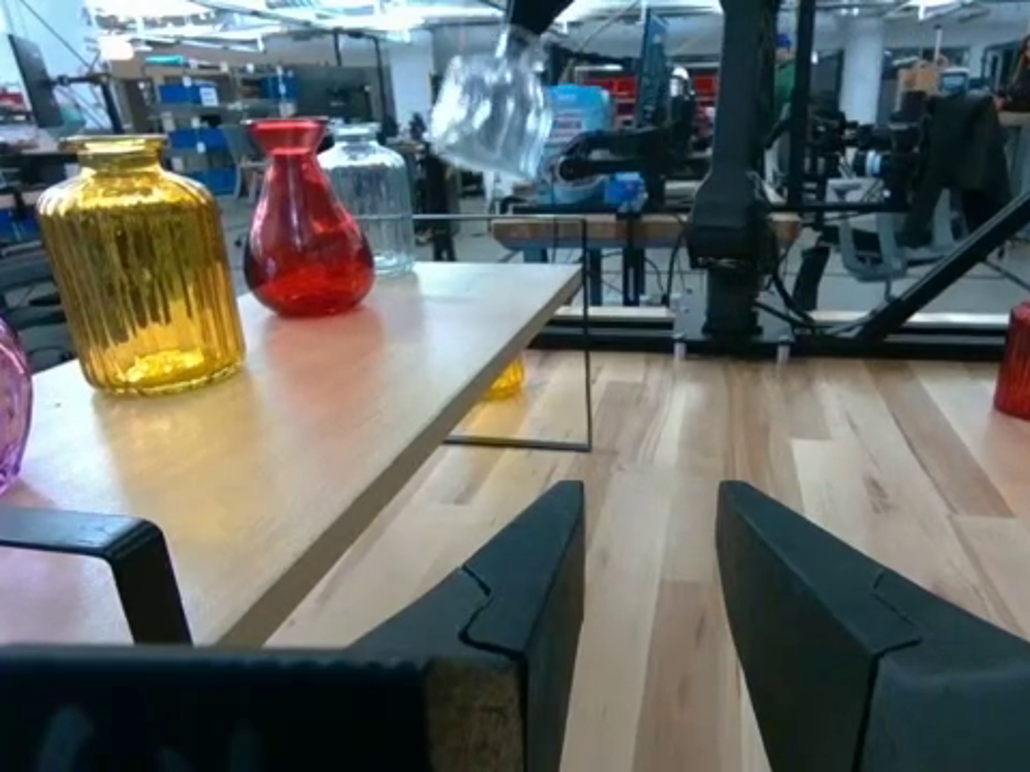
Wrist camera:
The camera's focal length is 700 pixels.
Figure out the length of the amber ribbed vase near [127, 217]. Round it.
Roughly 9 cm at its longest.
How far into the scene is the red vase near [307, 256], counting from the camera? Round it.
Somewhere near 36 cm.
